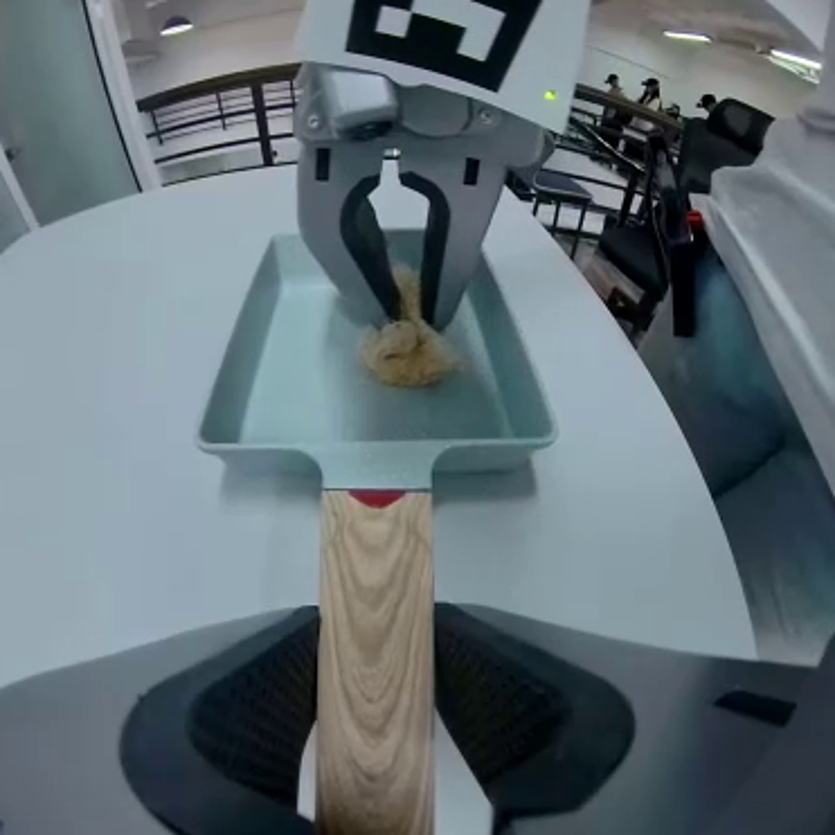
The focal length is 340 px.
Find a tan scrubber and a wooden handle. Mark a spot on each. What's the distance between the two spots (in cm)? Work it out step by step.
Tan scrubber: at (410, 354), depth ≈ 18.1 cm
Wooden handle: at (374, 651), depth ≈ 9.3 cm
Gap in the image plane ≈ 11.3 cm
Depth gap = 18.1 - 9.3 = 8.8 cm
Straight-line distance = √(gap in the image plane² + depth gap²) = √(11.3² + 8.8²) = 14.3 cm
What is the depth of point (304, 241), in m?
0.154
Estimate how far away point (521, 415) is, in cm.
16.2
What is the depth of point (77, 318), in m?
0.245
